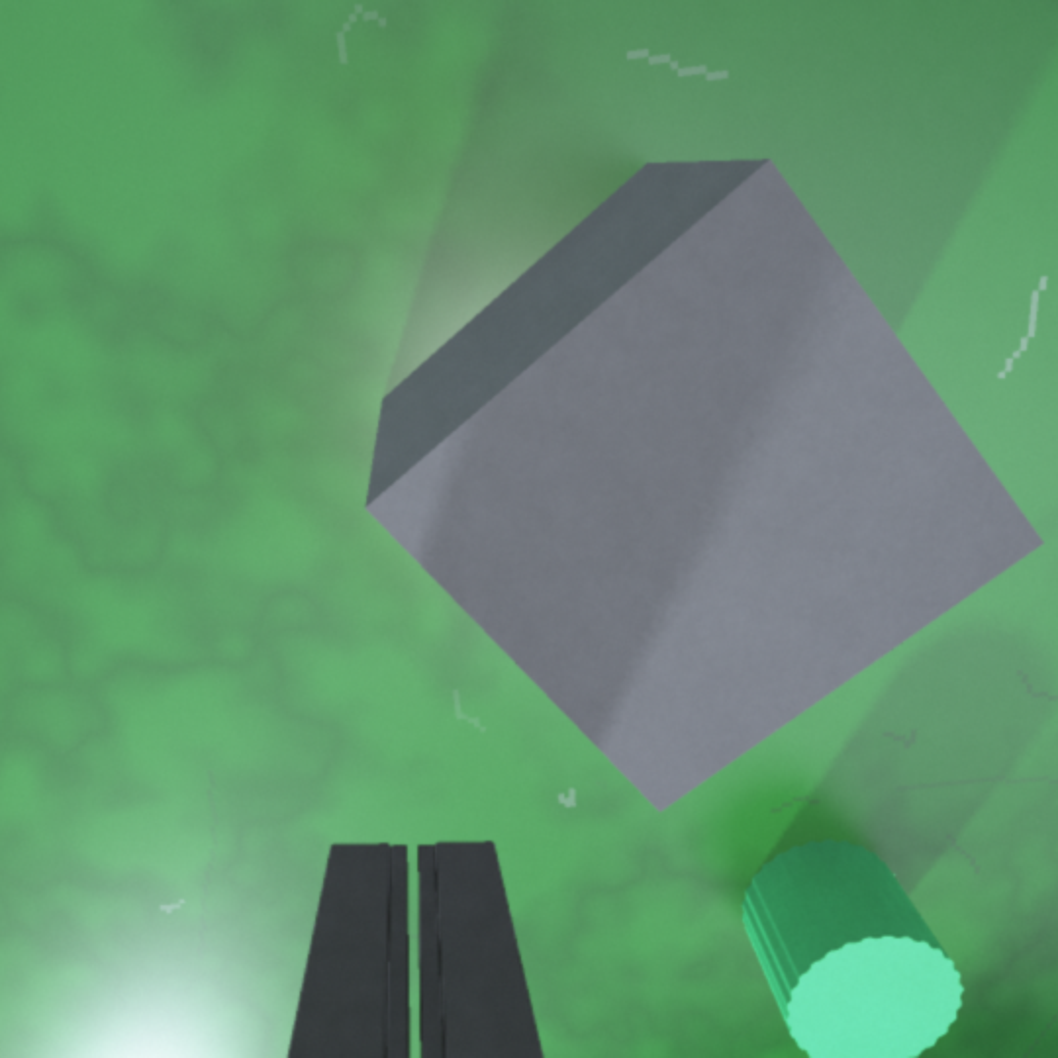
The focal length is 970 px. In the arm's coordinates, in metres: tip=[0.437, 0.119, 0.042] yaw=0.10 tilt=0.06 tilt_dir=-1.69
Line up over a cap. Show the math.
Cap: at (849, 955)
Spot straight below the gripper: (414, 684)
Offset right in the image ≈ 0.054 m
Offset up in the image ≈ -0.029 m
Image right, in the arm's axes = (cos(yaw), sin(yaw)) = (cos(0.10), sin(0.10)) = (0.995, 0.100)
Image up, in the arm's axes = (-sin(yaw), cos(yaw)) = (-0.100, 0.995)
Move = offset right * image right + offset up * image up = 0.054 * (0.995, 0.100) + (-0.029) * (-0.100, 0.995) = (0.057, -0.023) m
New position = tip + move = (0.437, 0.119) + (0.057, -0.023) = (0.494, 0.096) m
Length of the move = sqrt(0.057^2 + (-0.023)^2) = 0.061 m
Lined up before the move (within 0.02 m)? 0.061 >= 0.02, so no
